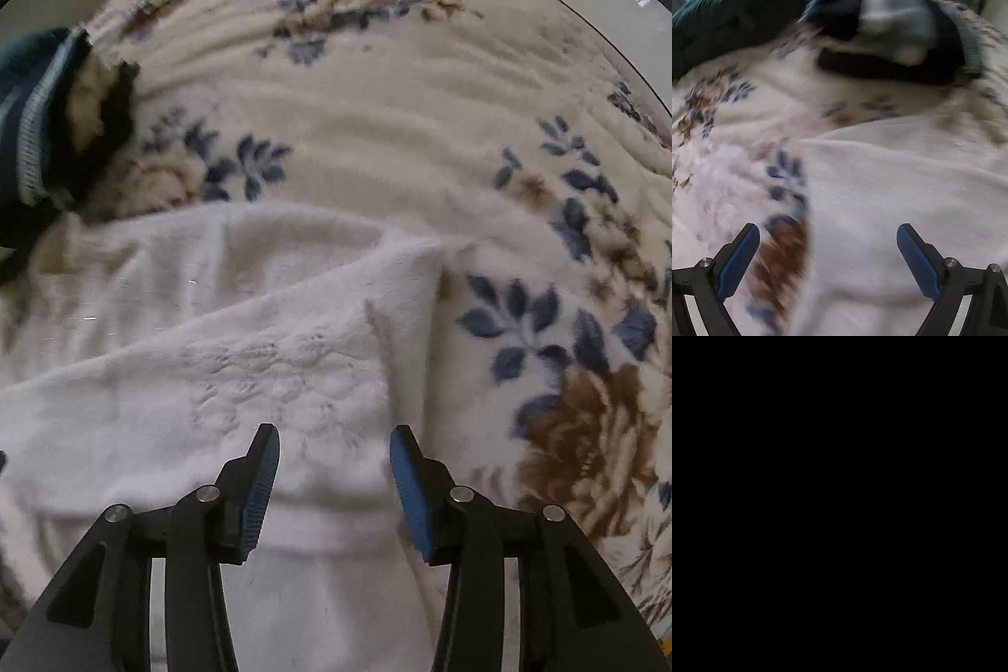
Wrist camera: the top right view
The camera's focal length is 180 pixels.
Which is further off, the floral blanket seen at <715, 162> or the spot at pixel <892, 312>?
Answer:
the floral blanket seen at <715, 162>
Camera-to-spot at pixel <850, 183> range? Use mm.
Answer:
around 196 mm
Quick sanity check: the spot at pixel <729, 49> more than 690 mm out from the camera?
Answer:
no
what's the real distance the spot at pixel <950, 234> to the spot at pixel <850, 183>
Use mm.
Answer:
around 131 mm
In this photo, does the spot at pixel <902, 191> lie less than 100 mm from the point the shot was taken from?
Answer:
no
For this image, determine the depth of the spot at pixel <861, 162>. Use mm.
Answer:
around 206 mm
